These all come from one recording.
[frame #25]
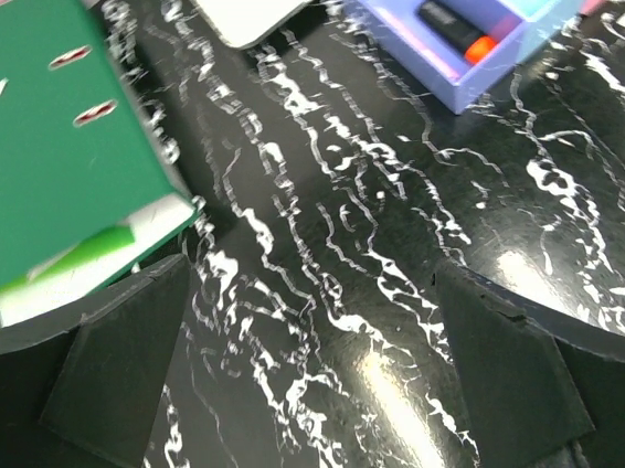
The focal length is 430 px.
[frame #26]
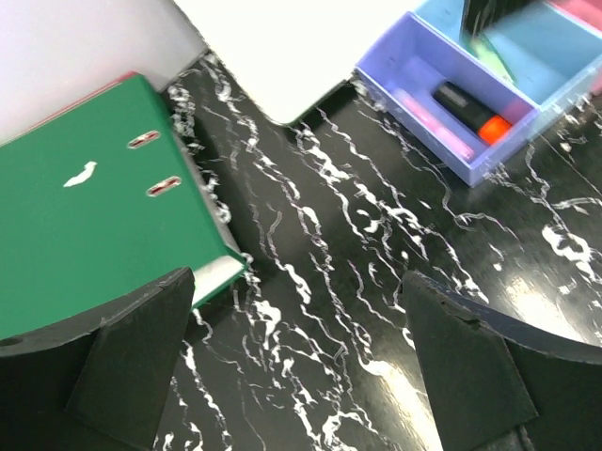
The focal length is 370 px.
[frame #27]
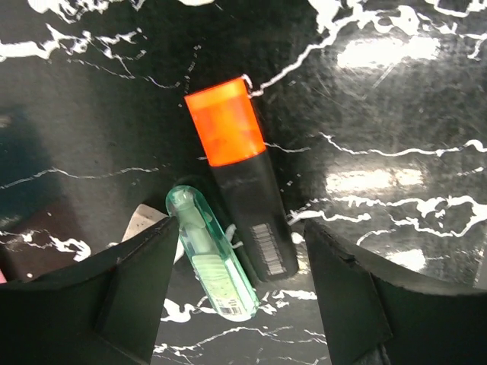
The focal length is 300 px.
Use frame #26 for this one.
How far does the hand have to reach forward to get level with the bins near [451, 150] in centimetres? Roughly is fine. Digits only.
19
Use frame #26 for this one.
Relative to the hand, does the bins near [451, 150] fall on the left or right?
right
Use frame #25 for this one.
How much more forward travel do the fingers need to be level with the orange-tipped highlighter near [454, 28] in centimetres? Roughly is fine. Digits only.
31
